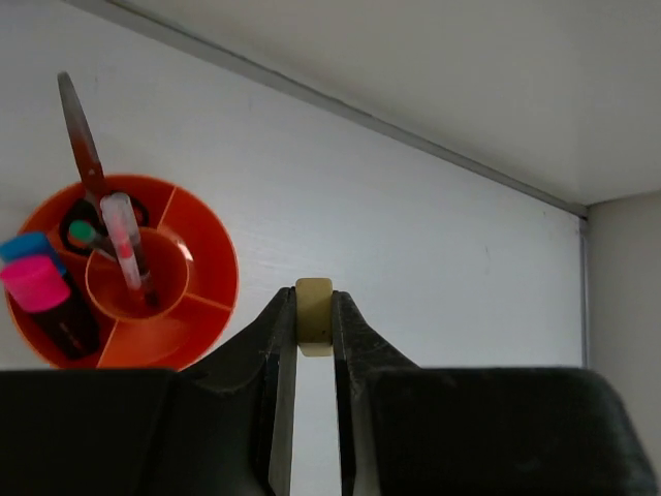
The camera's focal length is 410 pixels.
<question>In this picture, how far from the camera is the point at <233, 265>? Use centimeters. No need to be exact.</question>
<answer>31 centimeters.</answer>
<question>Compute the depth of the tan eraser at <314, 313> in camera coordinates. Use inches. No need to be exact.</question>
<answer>5 inches.</answer>
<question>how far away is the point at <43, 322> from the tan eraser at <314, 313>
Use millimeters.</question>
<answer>214 millimeters.</answer>
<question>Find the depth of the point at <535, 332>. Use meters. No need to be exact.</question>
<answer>0.65 meters.</answer>
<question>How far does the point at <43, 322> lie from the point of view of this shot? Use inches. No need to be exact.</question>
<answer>10 inches.</answer>
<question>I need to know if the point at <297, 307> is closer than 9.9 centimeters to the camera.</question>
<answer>No.</answer>
